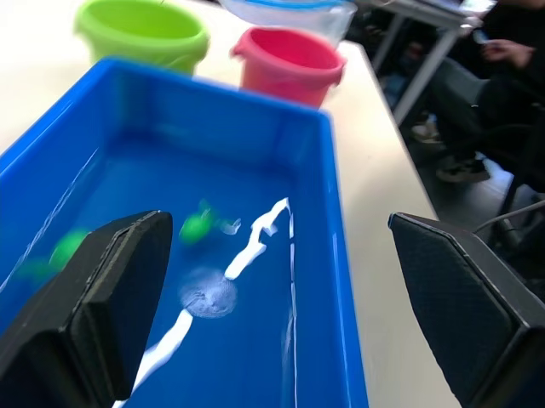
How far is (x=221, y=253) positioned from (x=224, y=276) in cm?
1.7

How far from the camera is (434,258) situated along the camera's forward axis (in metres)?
0.07

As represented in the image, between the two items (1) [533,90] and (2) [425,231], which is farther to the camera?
(1) [533,90]

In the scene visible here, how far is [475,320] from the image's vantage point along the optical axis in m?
0.06

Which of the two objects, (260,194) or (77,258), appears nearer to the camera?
(77,258)

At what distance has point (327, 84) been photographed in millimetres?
299

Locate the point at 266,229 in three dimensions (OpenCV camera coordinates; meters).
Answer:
(-0.004, 0.015, 0.237)

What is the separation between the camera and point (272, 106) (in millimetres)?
253

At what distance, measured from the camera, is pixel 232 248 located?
0.22m

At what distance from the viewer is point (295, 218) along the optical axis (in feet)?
0.80

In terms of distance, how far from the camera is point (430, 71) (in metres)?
1.20

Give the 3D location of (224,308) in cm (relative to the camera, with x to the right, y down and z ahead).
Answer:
(-2.7, 5.6, 18.8)

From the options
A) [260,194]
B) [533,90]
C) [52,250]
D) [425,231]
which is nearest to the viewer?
[425,231]

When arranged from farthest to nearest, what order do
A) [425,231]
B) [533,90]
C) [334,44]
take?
[533,90]
[334,44]
[425,231]

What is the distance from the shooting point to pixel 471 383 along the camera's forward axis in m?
0.06

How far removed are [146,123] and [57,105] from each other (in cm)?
8.0

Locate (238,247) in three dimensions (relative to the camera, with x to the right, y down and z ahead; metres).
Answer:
(-0.023, 0.026, 0.219)

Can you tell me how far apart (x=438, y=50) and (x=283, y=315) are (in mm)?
1249

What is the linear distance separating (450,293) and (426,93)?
1.43 meters

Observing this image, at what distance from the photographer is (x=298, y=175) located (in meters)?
0.28

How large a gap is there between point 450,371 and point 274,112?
219 mm

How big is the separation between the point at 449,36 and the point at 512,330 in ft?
4.27

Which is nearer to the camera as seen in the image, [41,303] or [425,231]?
[41,303]
